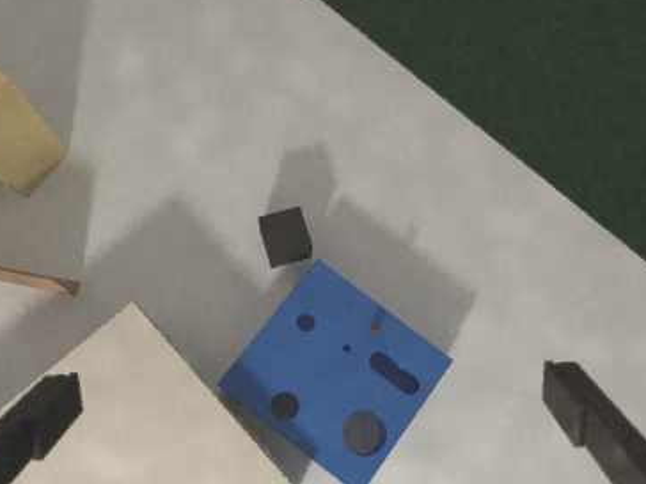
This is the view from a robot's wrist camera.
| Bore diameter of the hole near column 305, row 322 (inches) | 0.6 |
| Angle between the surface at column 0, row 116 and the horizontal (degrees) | 90 |
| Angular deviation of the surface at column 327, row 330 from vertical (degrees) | 90 |
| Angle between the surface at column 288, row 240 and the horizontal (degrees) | 1 |
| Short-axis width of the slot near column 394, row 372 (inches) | 0.6 |
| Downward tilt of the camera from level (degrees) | 73 |
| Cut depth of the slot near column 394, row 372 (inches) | 0.7 |
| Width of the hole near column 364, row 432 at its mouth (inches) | 1.3 |
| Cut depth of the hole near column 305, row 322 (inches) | 0.3 |
